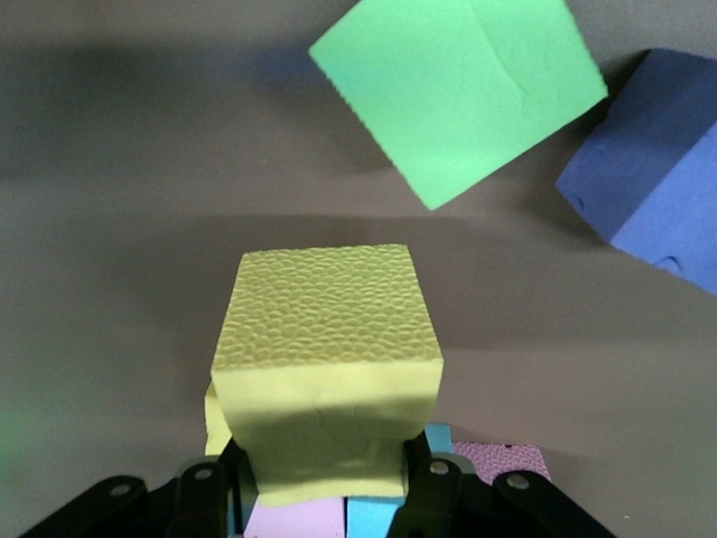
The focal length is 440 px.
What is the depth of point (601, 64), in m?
0.163
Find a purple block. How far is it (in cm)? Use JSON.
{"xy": [510, 457], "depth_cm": 27.7}
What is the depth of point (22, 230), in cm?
22.0
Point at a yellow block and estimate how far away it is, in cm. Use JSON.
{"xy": [325, 359], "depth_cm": 10.9}
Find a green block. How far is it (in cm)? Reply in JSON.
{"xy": [459, 90], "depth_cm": 11.5}
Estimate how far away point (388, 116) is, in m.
0.121
